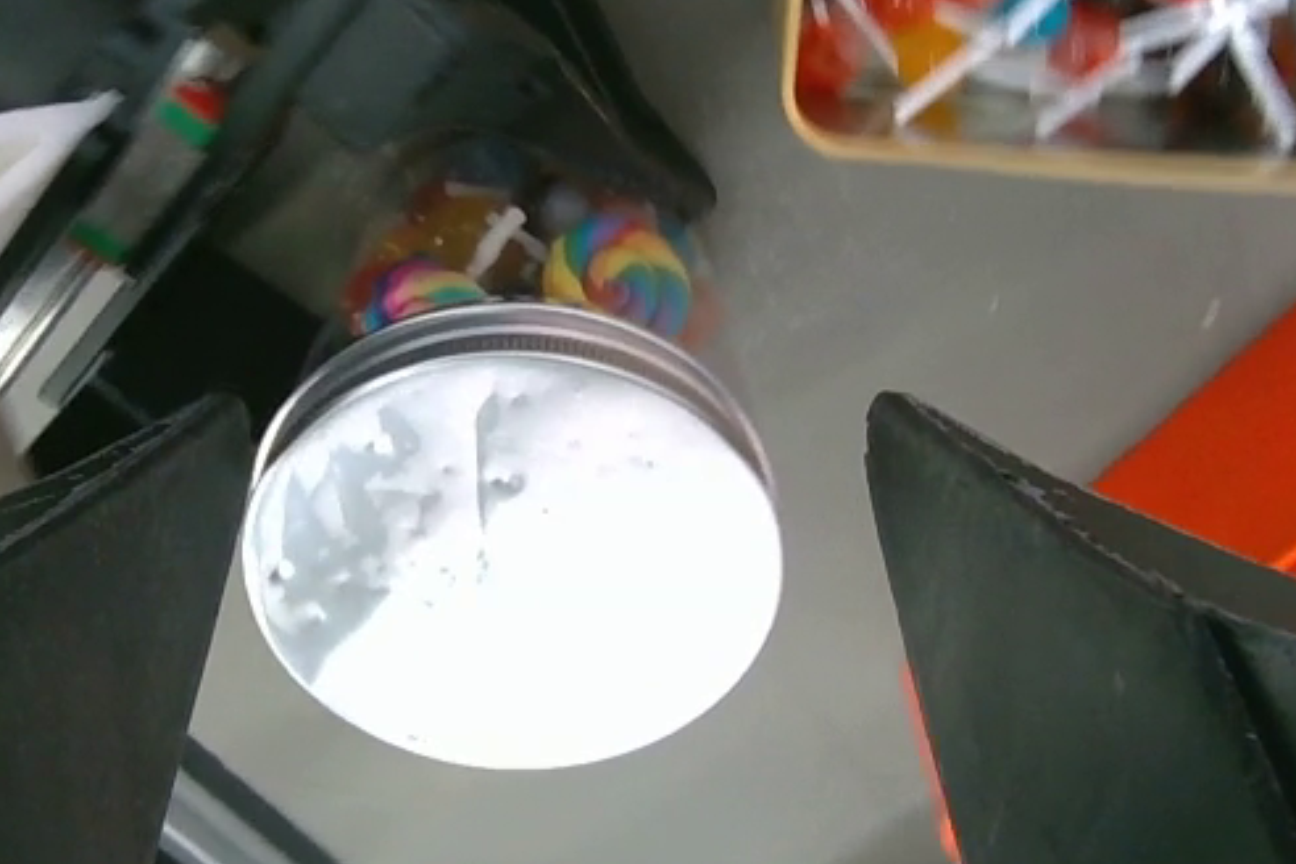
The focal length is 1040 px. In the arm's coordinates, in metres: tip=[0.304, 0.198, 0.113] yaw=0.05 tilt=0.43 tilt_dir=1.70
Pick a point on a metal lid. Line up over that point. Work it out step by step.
Metal lid: at (514, 541)
Going straight down, the gripper lands at: (556, 420)
Offset right in the image ≈ -0.007 m
Offset up in the image ≈ -0.022 m
Image right, in the arm's axes = (cos(yaw), sin(yaw)) = (cos(0.05), sin(0.05)) = (0.999, 0.050)
Image up, in the arm's axes = (-sin(yaw), cos(yaw)) = (-0.050, 0.999)
Move = offset right * image right + offset up * image up = -0.007 * (0.999, 0.050) + (-0.022) * (-0.050, 0.999) = (-0.006, -0.022) m
New position = tip + move = (0.304, 0.198) + (-0.006, -0.022) = (0.298, 0.176) m
Distance to move = sqrt((-0.006)^2 + (-0.022)^2) = 0.023 m
Lined up to begin with (within 0.02 m)? 0.023 >= 0.02, so no
